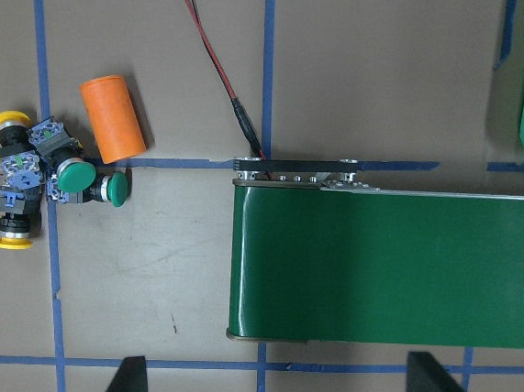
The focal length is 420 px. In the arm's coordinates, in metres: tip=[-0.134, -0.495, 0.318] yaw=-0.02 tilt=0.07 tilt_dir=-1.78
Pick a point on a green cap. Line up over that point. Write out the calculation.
Green cap: at (118, 182)
Going straight down, the gripper lands at: (256, 228)
Error right in the image ≈ -0.147 m
Error up in the image ≈ 0.038 m
Image right, in the arm's axes = (cos(yaw), sin(yaw)) = (cos(-0.02), sin(-0.02)) = (1.000, -0.020)
Image up, in the arm's axes = (-sin(yaw), cos(yaw)) = (0.020, 1.000)
Move = error right * image right + error up * image up = -0.147 * (1.000, -0.020) + 0.038 * (0.020, 1.000) = (-0.146, 0.041) m
Goal = tip + move = (-0.134, -0.495) + (-0.146, 0.041) = (-0.280, -0.454) m
Length of the move = sqrt((-0.146)^2 + 0.041^2) = 0.152 m
Lined up already (within 0.02 m)? 0.152 >= 0.02, so no
